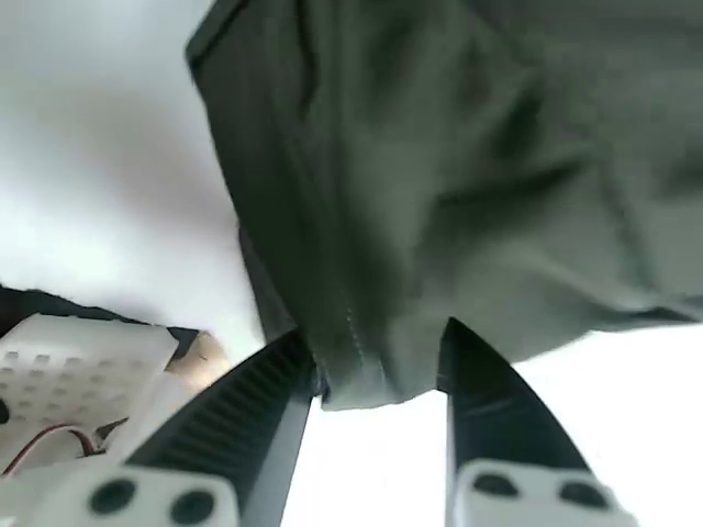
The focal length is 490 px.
Can you tell how far the point at column 488, row 181 is from the camera? I need it in centimetres.
13 centimetres

Depth comparison between the point at column 60, row 116 and the point at column 182, row 275: which is farther?
the point at column 182, row 275

Give me the depth of the point at column 557, row 208. I need it in centimetres.
13 centimetres

From this vantage point, how far off is the point at column 81, row 211? I need it in centimetres.
15 centimetres

